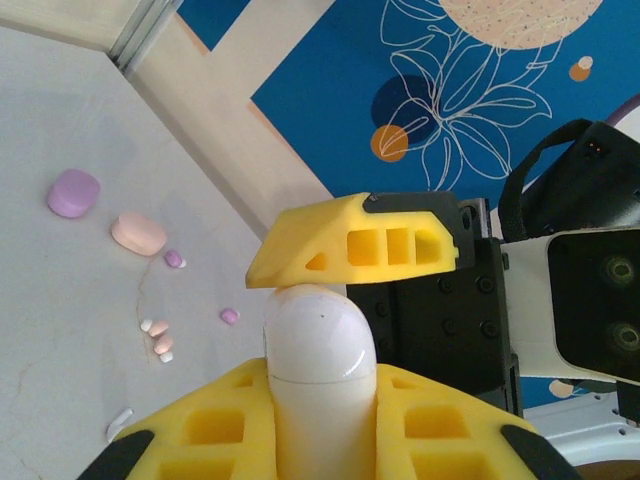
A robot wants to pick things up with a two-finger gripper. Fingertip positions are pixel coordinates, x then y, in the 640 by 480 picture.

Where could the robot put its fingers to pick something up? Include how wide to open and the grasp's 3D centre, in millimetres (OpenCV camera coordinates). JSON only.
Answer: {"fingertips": [[106, 218], [163, 254]], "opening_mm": 75, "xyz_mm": [-217, -1, 459]}

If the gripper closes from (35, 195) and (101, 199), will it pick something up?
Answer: Yes

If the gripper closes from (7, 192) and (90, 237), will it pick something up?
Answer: No

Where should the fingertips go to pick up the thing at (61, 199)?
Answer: [[41, 181], [97, 214]]

